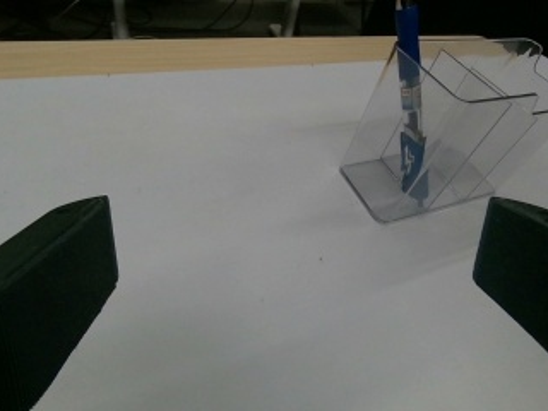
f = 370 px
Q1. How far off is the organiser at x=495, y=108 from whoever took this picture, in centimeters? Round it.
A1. About 20 centimeters

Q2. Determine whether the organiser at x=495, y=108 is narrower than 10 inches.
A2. Yes

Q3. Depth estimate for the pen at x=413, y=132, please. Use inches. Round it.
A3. About 9 inches

